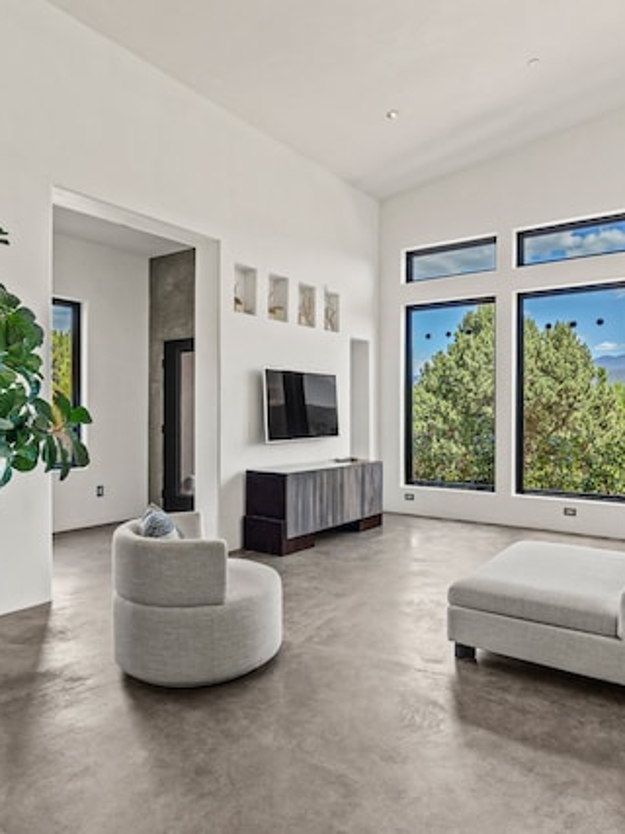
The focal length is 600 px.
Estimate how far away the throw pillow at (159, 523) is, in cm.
297.3
